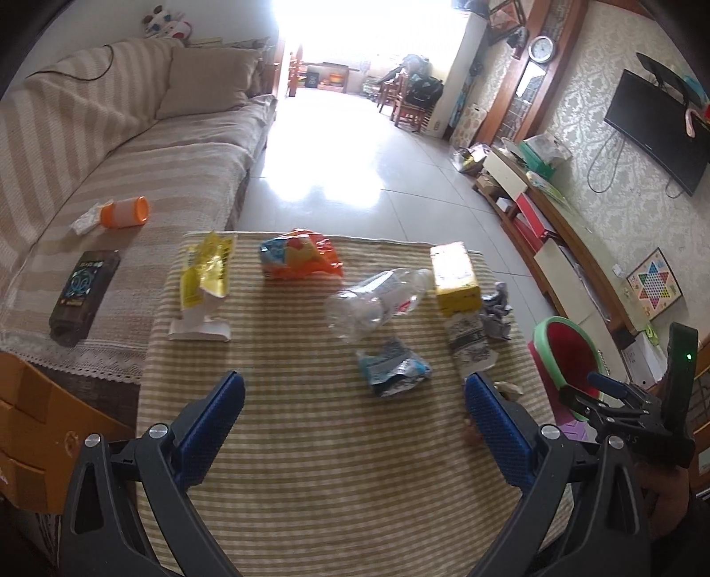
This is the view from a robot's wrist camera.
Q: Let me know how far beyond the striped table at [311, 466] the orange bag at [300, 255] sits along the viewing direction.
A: 3.6 in
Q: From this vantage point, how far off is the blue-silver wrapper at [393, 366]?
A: 10.8 in
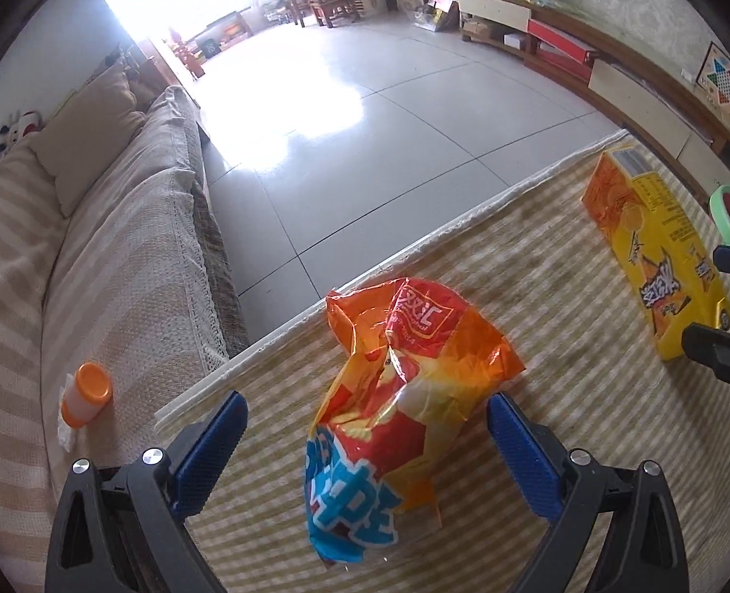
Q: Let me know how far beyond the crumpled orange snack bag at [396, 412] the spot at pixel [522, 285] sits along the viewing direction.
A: 2.8 in
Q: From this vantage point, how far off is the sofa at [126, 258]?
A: 14.6 in
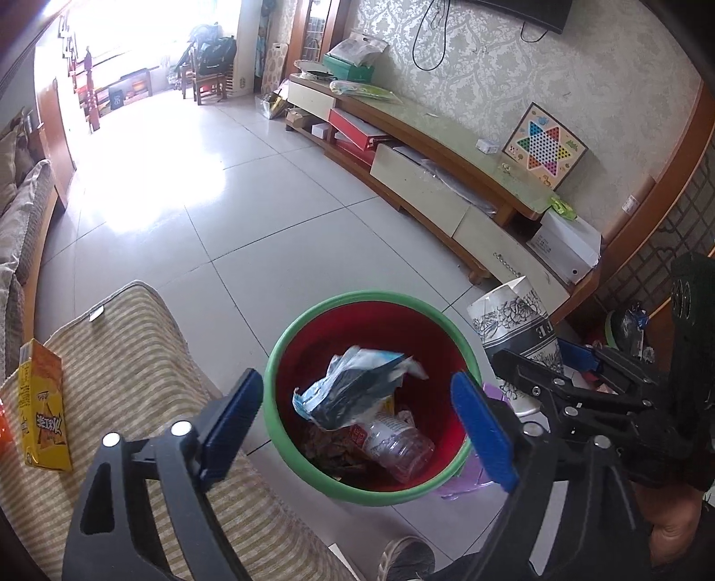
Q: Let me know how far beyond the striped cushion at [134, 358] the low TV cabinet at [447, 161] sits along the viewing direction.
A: 25.6 in
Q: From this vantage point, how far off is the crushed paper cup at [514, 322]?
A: 5.9 in
